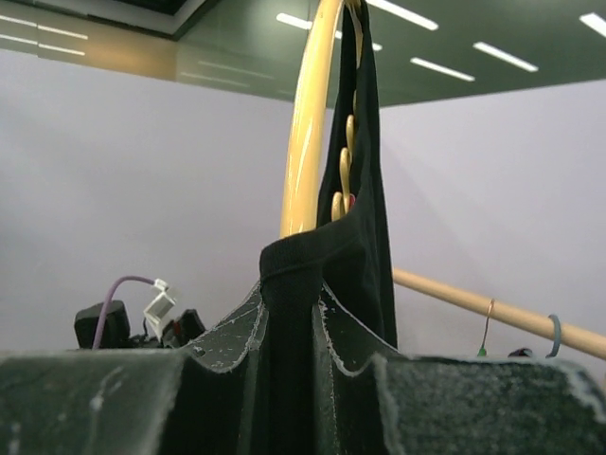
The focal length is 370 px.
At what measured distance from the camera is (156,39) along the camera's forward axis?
9.662 feet

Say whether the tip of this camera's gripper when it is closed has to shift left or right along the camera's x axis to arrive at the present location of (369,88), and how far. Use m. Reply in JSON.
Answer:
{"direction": "right", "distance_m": 0.036}

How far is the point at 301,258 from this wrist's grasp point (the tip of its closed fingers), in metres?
0.04

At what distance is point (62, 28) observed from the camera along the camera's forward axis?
8.747ft

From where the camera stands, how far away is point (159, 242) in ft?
2.96

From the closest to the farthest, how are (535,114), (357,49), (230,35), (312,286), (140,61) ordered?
(312,286), (357,49), (535,114), (230,35), (140,61)

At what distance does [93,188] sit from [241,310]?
0.85 m

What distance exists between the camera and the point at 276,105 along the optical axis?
3.283ft

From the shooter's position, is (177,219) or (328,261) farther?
(177,219)

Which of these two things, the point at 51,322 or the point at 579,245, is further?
the point at 51,322

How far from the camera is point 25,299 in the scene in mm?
780

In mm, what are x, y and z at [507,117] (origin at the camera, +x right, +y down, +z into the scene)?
(428, -238, 770)

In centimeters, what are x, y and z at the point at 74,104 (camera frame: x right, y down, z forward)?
(-48.3, -26.6, 77.6)

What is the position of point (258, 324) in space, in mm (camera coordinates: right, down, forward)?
(-11, 23, 92)

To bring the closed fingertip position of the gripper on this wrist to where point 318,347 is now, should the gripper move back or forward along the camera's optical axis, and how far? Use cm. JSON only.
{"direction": "back", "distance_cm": 6.6}

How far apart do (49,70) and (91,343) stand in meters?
0.57

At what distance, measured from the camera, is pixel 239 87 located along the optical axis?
2.67 m

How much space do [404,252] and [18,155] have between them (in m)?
0.92

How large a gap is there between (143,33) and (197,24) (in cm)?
54.4

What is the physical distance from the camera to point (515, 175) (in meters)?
0.76

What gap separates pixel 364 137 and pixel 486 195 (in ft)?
2.46

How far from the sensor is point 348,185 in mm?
165

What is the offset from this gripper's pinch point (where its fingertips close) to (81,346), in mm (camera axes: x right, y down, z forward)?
(-322, 150, 392)

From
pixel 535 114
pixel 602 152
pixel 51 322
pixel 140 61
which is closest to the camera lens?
pixel 602 152

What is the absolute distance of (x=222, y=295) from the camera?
1010 millimetres

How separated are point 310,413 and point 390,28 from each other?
2011 mm

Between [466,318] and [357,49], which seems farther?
[466,318]
